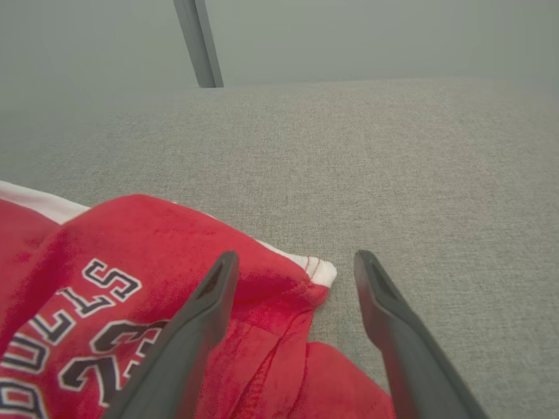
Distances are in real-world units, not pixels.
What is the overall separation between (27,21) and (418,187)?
797mm

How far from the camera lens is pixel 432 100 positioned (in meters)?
0.285

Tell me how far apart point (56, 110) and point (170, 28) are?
348mm

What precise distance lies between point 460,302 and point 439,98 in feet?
0.758

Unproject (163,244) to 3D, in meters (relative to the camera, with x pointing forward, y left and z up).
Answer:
(0.110, 0.044, -0.013)

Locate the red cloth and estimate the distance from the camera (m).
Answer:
(35, 262), 0.105 m

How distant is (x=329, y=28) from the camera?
0.547 m

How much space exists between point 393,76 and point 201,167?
0.520m

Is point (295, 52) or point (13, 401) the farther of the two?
point (295, 52)

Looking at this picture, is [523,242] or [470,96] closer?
[523,242]

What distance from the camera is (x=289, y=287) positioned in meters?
0.124

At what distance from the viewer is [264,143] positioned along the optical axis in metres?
0.240

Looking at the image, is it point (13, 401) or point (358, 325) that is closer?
point (13, 401)

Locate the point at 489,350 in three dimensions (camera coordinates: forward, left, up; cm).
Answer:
(12.0, -9.5, -6.4)

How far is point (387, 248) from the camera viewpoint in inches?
6.29

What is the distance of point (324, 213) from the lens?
0.591ft

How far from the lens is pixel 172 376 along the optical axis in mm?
60

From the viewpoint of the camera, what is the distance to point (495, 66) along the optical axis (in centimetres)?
55.5
